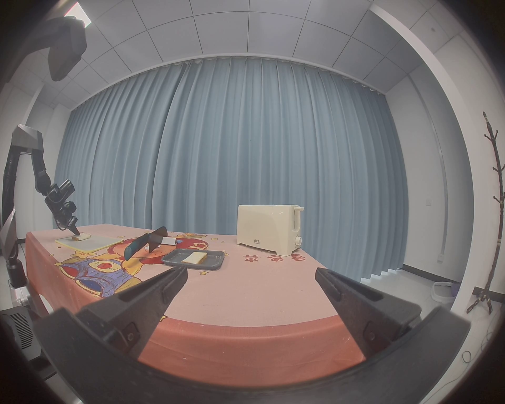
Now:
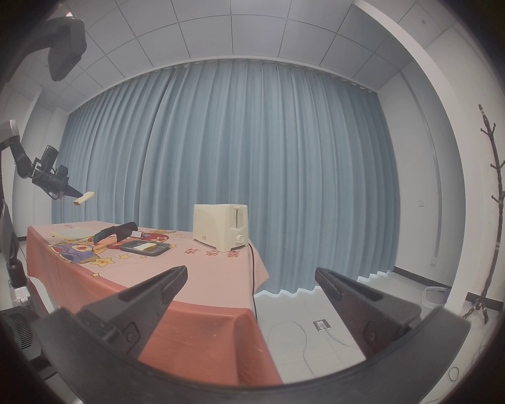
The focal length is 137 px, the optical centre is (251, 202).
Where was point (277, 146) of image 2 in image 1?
[297, 146]
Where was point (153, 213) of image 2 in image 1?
[167, 214]
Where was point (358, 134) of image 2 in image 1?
[371, 136]
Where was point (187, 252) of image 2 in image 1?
[248, 259]
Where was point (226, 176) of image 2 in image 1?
[247, 175]
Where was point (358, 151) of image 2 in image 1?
[371, 152]
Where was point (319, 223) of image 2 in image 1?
[338, 223]
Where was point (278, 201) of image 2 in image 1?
[299, 201]
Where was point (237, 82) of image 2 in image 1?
[252, 81]
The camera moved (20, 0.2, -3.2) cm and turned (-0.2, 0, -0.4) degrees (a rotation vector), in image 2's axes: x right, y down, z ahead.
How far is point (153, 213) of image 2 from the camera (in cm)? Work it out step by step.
Same point in image 1: (167, 214)
Lens distortion: too large to triangulate
Depth ≈ 123.6 cm
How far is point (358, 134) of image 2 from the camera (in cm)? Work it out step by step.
Same point in image 1: (371, 136)
Lens distortion: too large to triangulate
Depth ≈ 132.4 cm
